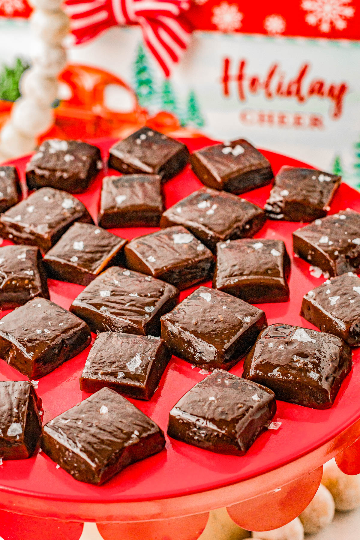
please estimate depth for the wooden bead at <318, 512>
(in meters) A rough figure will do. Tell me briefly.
The range from the camera to the wooden bead at <318, 512> is 0.29 meters.
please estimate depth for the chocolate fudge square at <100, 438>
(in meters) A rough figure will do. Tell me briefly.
The range from the camera to the chocolate fudge square at <100, 438> is 0.24 meters.
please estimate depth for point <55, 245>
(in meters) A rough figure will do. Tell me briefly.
The range from the camera to point <55, 245> is 0.30 meters.
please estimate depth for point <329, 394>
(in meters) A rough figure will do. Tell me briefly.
The range from the camera to point <329, 394> is 0.25 meters.
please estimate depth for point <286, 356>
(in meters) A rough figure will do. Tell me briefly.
The range from the camera to point <286, 356> is 0.26 meters.
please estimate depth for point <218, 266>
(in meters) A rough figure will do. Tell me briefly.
The range from the camera to point <218, 266> is 0.29 meters.
